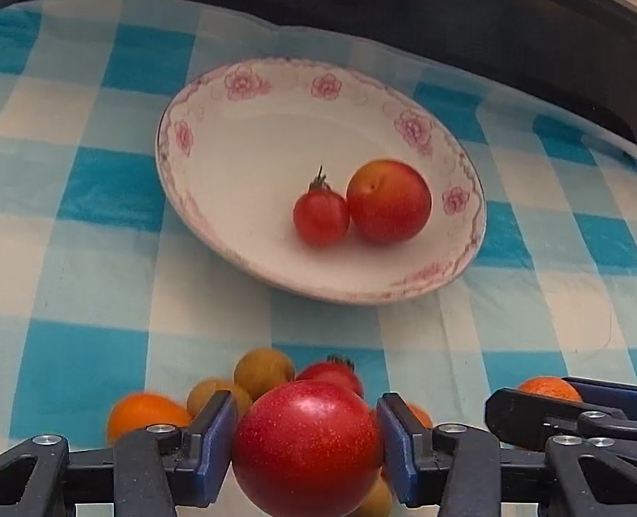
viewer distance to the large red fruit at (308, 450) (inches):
5
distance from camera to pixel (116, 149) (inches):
11
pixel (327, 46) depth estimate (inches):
14
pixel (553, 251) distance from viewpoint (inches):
13
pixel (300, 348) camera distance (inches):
10
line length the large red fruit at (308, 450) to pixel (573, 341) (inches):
9
